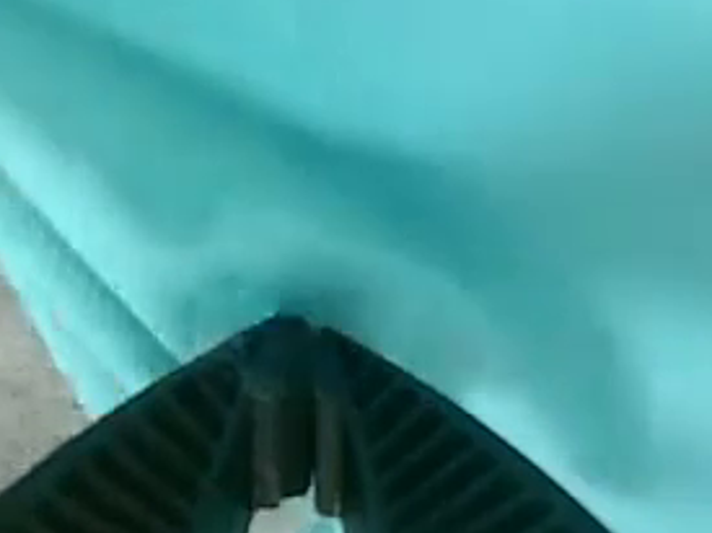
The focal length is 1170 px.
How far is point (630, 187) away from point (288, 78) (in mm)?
40

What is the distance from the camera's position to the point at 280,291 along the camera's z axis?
0.142m

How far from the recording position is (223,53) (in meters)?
0.127

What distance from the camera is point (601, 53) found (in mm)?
119

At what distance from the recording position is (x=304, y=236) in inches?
5.42

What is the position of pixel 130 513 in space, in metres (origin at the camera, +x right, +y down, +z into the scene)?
(-0.019, 0.020, 0.100)

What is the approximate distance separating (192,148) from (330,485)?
0.136ft

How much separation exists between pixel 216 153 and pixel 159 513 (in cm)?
4.7

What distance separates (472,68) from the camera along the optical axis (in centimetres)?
12.3

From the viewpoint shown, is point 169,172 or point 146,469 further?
point 169,172

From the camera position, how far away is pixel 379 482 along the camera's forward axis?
0.107 m

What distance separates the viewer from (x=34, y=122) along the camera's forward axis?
0.134 meters

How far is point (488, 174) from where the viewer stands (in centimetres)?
13.1

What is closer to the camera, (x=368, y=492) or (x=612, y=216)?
(x=368, y=492)

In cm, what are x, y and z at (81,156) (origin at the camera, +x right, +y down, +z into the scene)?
(-3.2, -1.3, 13.5)

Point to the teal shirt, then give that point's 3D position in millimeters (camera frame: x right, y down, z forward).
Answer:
(516, 14), at (16, -26, 118)

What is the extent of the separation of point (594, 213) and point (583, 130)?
0.037ft
